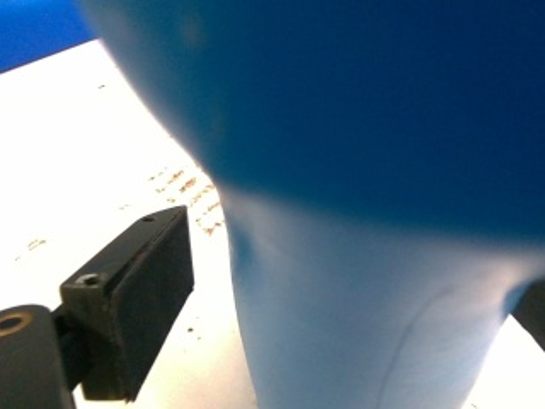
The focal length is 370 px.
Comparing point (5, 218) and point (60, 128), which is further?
point (60, 128)

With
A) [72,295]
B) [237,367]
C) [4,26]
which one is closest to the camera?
[72,295]

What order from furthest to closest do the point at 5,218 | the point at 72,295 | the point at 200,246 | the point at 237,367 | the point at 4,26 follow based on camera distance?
the point at 4,26, the point at 5,218, the point at 200,246, the point at 237,367, the point at 72,295

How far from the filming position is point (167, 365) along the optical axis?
14.9cm

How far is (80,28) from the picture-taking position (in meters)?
0.34

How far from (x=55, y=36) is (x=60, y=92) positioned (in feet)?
0.23

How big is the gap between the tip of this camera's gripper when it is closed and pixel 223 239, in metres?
0.09

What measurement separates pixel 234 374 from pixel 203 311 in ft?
0.10

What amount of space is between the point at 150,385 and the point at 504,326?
144 mm

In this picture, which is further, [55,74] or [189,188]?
[55,74]

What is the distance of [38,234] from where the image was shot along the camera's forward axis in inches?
7.88

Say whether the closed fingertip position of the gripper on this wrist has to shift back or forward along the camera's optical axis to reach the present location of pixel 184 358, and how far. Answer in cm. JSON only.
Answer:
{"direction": "forward", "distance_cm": 4.0}

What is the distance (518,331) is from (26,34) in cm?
38.9

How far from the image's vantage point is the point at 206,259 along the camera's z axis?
0.592 feet

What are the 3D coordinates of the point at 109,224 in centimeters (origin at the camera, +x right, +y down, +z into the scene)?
(-8.4, 1.0, 20.1)

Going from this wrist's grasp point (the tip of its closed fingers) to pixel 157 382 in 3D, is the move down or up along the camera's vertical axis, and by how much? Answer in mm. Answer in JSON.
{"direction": "down", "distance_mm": 62}

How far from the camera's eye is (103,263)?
2.90 inches

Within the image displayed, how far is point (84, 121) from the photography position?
0.863ft

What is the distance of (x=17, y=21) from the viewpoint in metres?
0.30

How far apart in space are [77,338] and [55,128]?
23.4 cm

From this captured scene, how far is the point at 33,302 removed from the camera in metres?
0.17

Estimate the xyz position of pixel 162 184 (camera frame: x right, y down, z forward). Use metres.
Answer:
(-0.062, -0.011, 0.216)

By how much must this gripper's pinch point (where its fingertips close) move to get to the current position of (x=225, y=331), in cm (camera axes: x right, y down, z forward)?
(-3.8, 4.6, 4.5)

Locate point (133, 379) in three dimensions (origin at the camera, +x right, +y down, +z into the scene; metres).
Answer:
(-0.027, 0.034, 0.074)

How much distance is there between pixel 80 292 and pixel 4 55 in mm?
329

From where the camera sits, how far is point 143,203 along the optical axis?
20.8cm

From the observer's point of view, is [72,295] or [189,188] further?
[189,188]
